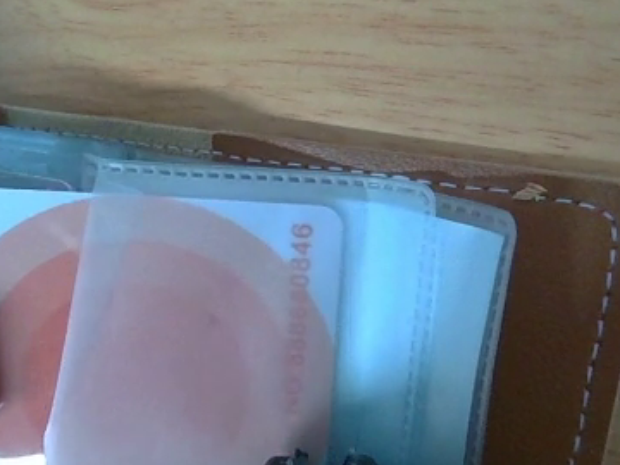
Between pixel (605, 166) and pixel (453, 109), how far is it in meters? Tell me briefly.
The distance of pixel (453, 109) from pixel (605, 166) is about 0.020 metres.
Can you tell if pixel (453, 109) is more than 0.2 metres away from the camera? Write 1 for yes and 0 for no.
0
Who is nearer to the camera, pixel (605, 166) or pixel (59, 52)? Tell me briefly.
Depth-wise, of pixel (605, 166) and pixel (59, 52), the nearer is pixel (605, 166).
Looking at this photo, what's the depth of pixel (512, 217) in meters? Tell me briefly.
The distance between the lens and pixel (512, 217) is 0.081 metres.
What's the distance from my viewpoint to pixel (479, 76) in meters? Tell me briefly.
The camera sees pixel (479, 76) at a depth of 0.084 metres.
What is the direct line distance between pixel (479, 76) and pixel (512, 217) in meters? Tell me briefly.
The 3D distance between pixel (479, 76) and pixel (512, 217) comes to 0.018 metres.
